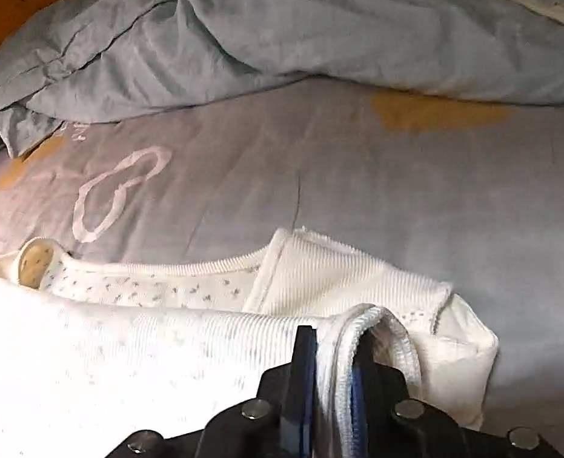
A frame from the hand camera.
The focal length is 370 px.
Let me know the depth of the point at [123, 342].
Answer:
about 0.152 m
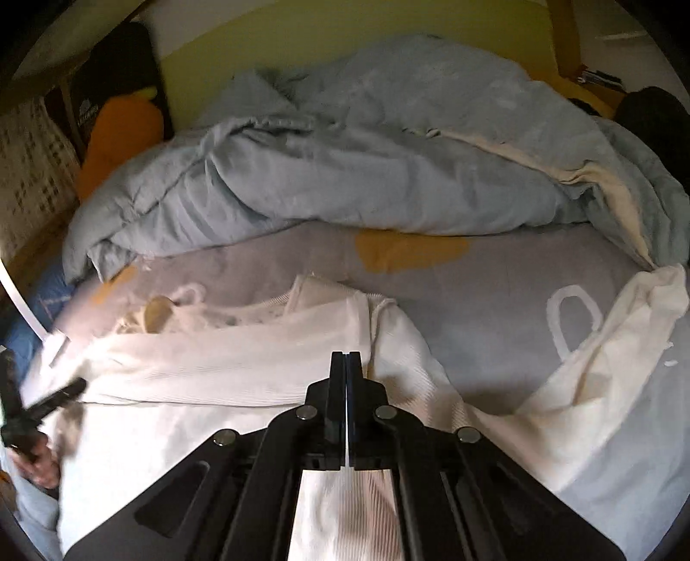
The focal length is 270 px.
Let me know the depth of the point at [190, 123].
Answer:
about 0.696 m
